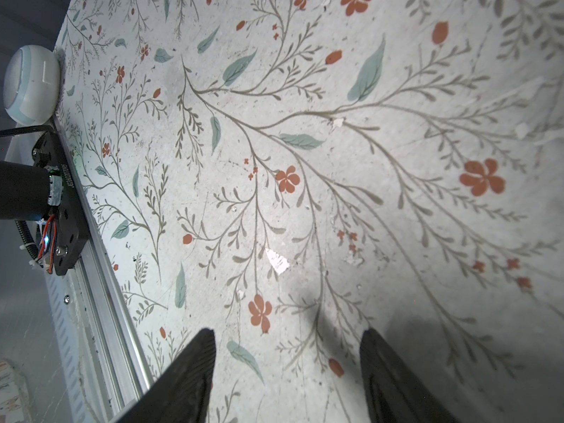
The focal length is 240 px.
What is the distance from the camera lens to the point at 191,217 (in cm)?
17.8

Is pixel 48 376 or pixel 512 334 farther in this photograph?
pixel 48 376

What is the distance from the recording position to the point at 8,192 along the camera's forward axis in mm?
258

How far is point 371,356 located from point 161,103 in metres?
0.23

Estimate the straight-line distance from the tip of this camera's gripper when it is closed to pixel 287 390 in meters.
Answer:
0.05

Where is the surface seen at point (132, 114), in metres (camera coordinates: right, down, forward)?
(-0.147, -0.090, 0.236)

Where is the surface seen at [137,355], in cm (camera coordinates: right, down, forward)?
(-11.9, 11.1, 20.1)

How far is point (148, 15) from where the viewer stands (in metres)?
0.23

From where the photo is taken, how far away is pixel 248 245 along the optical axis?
14.8cm

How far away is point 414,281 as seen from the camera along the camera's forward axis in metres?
0.10

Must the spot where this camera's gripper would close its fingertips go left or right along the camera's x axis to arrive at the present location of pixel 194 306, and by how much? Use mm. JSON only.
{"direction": "left", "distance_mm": 63}

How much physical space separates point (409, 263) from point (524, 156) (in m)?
0.06

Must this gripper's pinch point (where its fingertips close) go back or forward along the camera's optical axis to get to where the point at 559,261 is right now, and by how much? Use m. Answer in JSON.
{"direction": "back", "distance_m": 0.018}

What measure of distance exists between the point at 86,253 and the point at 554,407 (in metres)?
0.36

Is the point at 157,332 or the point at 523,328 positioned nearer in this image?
the point at 523,328

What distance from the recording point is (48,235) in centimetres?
28.5

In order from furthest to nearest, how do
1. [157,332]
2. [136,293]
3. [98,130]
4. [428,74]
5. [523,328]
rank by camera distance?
[98,130], [136,293], [157,332], [428,74], [523,328]

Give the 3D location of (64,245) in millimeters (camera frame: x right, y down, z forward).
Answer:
(-240, 35, 270)

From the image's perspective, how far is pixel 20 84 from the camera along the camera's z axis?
1.069 feet

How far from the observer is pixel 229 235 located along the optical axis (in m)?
0.16

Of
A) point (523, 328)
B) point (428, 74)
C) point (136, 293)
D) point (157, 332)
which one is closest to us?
point (523, 328)

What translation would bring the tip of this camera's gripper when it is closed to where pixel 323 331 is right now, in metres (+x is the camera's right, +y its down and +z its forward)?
(0.019, 0.007, 0.024)

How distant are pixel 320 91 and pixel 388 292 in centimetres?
10.2

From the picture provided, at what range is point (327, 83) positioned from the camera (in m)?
0.13

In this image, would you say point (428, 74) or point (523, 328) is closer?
point (523, 328)

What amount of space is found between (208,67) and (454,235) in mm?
189

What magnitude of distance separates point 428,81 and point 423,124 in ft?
0.06
